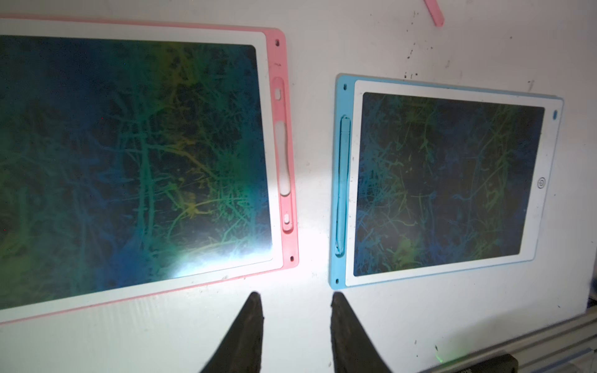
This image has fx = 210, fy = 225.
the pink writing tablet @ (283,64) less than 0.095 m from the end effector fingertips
Nope.
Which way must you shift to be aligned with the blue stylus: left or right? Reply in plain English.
The answer is right.
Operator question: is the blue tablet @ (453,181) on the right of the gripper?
Yep.
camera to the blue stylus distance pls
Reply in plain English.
Around 0.192 m.
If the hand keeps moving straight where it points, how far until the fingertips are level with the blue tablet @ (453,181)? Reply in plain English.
About 0.137 m.
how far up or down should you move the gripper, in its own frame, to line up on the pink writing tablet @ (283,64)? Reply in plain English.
Go 0.093 m up.
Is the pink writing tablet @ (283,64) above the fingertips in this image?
Yep.
